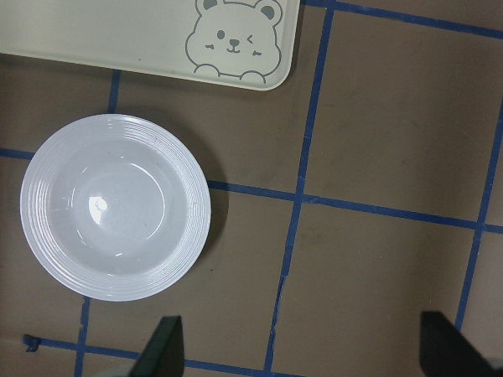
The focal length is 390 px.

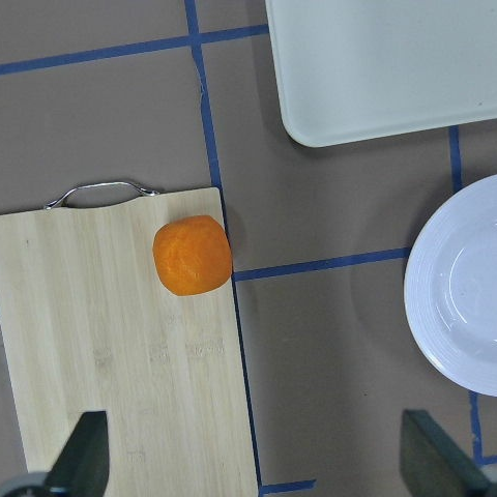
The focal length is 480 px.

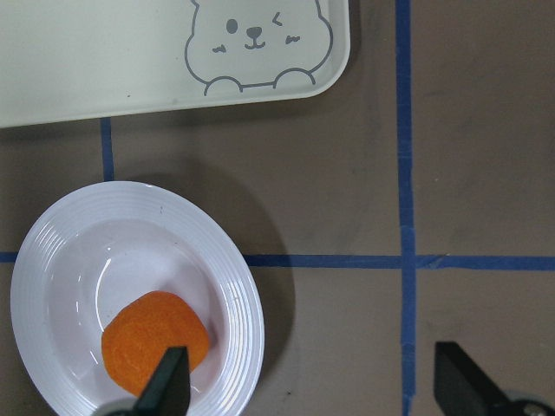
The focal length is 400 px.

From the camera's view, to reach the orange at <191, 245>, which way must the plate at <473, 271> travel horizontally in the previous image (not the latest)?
Left.
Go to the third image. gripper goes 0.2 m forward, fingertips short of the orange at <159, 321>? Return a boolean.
False
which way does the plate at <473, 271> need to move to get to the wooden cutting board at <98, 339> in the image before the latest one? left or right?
Left.
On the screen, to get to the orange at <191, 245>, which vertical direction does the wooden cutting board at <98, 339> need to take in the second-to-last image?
Up.
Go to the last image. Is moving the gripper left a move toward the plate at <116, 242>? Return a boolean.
True
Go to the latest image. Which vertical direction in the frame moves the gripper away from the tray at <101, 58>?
Down.
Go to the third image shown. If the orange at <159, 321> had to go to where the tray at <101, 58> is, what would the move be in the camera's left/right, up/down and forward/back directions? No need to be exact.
0.06 m left, 0.20 m up, 0.04 m forward.
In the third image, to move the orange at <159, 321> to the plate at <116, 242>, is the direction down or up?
Up.
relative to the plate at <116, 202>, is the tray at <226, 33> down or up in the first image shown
Up.
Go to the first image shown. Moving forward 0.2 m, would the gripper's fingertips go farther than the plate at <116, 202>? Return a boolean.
False
